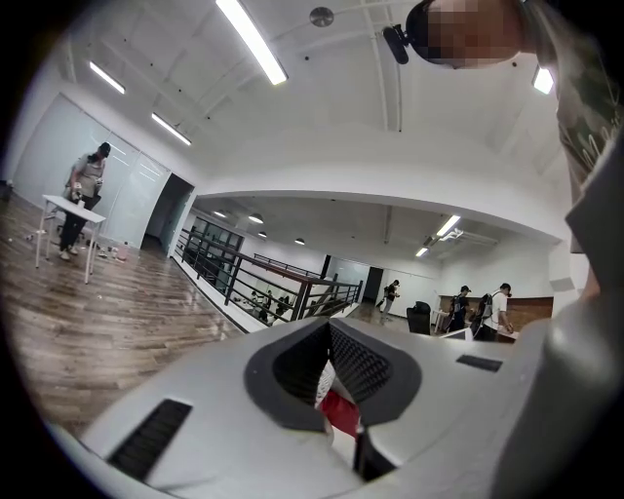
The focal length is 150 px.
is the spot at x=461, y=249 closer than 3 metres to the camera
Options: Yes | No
No
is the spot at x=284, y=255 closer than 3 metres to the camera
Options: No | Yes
No
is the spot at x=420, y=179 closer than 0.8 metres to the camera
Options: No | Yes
No
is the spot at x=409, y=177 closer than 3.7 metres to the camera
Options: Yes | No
Yes
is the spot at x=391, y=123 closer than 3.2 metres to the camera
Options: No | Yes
Yes
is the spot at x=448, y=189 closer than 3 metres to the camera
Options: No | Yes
Yes
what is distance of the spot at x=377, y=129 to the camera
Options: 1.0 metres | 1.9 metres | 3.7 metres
1.9 metres
